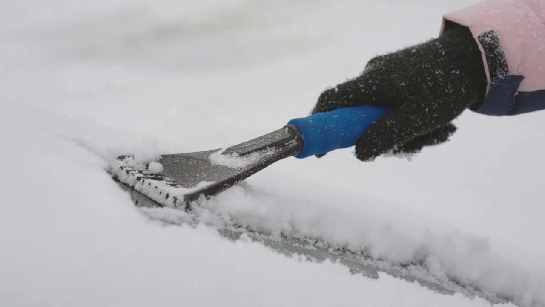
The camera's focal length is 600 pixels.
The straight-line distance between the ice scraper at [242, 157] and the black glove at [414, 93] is 15.2 centimeters.
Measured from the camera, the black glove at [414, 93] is 49.3 centimeters away.
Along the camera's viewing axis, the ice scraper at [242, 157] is 46.6 centimeters out.
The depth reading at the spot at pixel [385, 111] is 51.1 centimeters.
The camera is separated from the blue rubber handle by 49.3 centimeters.
